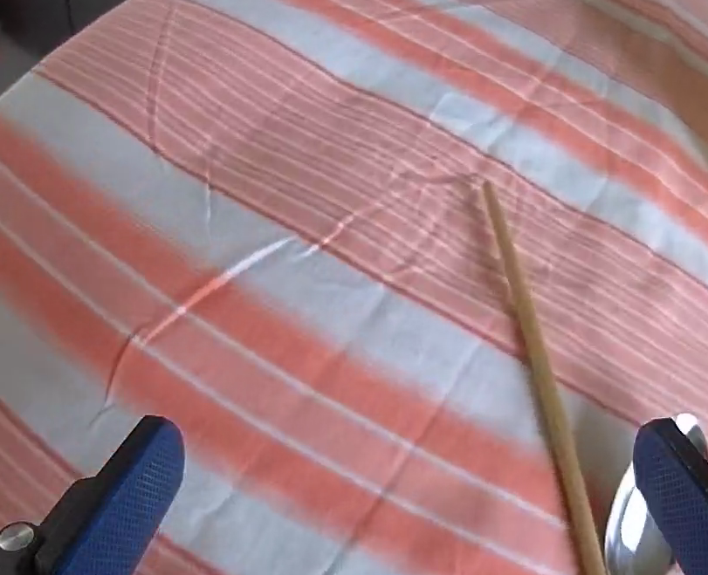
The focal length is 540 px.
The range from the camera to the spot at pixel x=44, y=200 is 17.9 centimetres.
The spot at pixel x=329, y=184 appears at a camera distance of 20.2 centimetres.
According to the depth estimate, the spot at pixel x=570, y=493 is 15.8 centimetres from the camera.
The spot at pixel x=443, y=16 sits 26.6 centimetres from the camera.
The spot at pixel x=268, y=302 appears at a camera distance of 17.6 centimetres.
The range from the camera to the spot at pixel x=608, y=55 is 27.8 centimetres.
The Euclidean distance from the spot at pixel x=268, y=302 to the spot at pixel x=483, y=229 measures 8.7 centimetres.
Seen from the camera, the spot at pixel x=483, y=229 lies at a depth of 20.3 centimetres.
